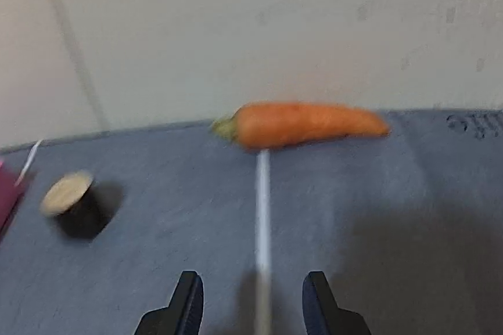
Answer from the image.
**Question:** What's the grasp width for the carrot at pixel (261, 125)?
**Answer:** roughly 2.5 cm

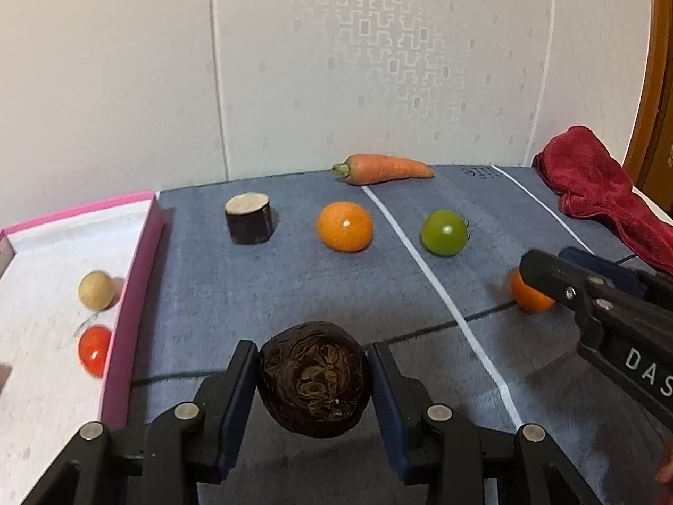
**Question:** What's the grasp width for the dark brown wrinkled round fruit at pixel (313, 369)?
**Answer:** roughly 3.8 cm

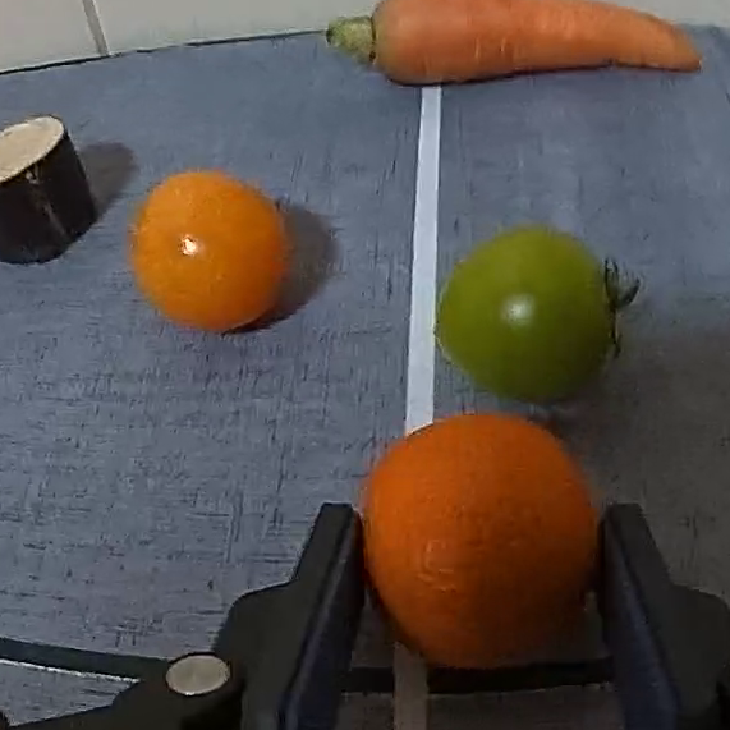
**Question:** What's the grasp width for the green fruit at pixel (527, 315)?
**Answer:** roughly 3.2 cm

